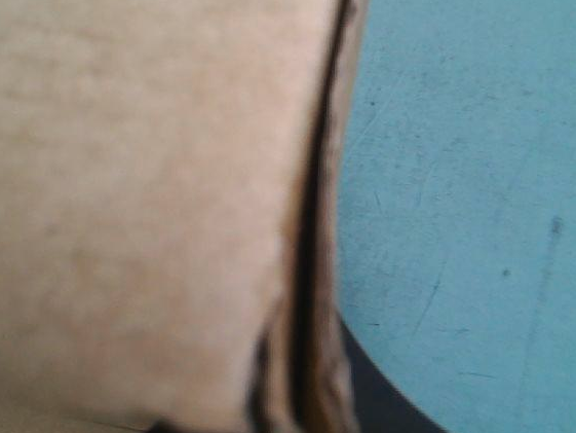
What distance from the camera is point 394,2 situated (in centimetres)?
29.0

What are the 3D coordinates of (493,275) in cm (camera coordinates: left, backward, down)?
(-10.7, -26.7, 3.0)

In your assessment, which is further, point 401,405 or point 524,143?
point 524,143

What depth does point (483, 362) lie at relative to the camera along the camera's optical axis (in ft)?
0.856

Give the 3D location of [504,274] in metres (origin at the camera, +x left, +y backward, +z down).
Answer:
(-0.113, -0.267, 0.030)

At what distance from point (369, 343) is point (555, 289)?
0.101 metres

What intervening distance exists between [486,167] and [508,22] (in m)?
0.086

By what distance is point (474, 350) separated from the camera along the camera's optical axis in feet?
0.859

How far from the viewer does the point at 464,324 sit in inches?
10.37

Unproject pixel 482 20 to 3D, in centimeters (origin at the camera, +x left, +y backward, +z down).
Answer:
(-11.0, -28.7, -11.1)

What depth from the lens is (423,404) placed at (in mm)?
257

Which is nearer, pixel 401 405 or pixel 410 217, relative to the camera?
pixel 401 405

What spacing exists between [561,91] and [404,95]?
0.282 ft

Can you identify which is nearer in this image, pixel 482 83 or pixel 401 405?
pixel 401 405

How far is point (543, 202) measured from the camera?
272 mm

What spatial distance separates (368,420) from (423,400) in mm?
203

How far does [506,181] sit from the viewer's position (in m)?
0.274

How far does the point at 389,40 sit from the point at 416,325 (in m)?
0.158

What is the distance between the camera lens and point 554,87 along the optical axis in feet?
0.921

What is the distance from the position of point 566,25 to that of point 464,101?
7.4 cm

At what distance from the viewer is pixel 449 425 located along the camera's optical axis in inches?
10.11
